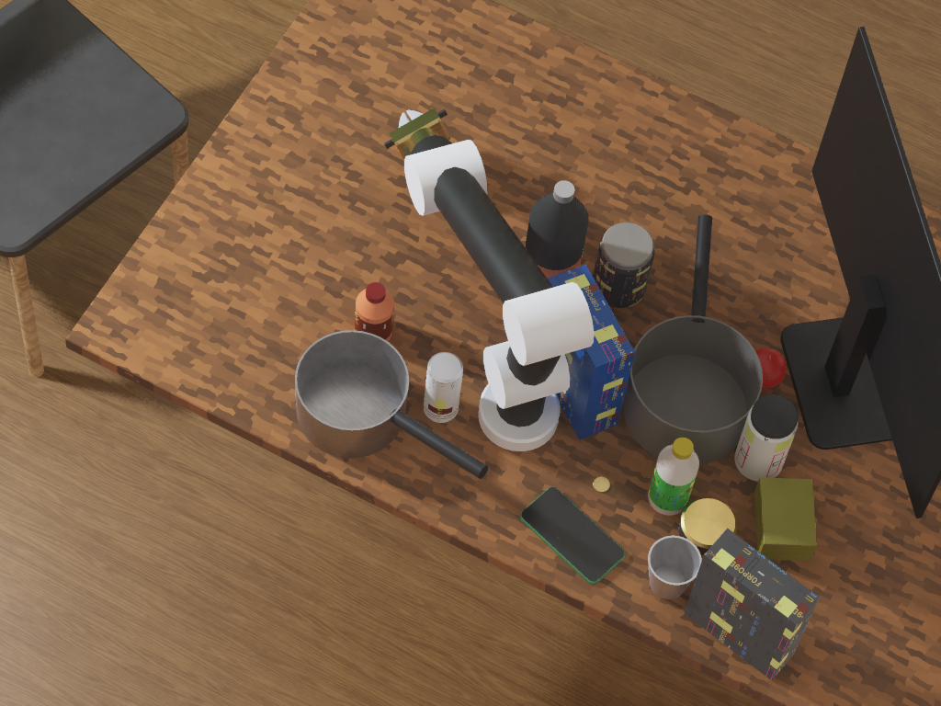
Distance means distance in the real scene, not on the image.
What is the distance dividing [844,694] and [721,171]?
0.91 metres

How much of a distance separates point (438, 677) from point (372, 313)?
37.31 inches

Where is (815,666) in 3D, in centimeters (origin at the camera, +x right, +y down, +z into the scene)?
(50.3, 45.6, 370.1)

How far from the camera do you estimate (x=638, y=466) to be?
3843 mm

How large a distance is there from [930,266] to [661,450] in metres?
0.56

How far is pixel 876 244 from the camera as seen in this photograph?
145.18 inches

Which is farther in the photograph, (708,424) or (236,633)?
(236,633)

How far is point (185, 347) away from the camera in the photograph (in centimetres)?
389.3

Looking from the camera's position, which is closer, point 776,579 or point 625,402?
point 776,579

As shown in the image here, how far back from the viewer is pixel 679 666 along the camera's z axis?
4.57m

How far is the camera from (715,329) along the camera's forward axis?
386.1 cm

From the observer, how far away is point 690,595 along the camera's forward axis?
3670mm

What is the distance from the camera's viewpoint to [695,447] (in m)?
3.79

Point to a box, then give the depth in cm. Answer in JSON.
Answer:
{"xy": [750, 604], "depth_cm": 355.9}

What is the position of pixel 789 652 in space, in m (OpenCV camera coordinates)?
(0.459, 0.430, 3.648)

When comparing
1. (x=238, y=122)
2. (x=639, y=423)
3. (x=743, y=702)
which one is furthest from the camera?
(x=743, y=702)

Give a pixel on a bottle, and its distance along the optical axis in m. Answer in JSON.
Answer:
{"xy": [375, 311], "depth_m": 3.834}

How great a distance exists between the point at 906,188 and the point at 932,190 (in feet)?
5.34

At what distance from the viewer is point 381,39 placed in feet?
13.79
